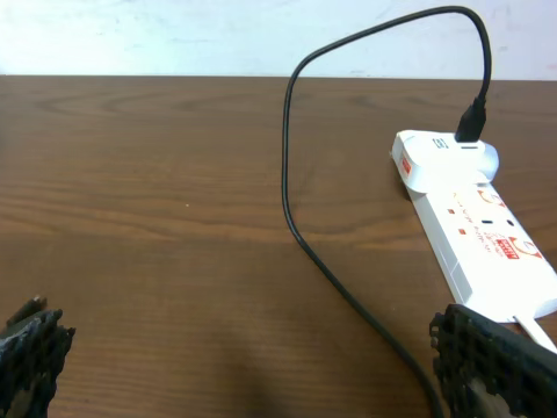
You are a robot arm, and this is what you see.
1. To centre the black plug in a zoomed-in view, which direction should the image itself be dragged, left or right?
Left
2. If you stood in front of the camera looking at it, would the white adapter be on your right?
No
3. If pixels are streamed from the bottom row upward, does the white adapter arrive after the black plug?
No
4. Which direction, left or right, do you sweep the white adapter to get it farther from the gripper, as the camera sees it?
Right
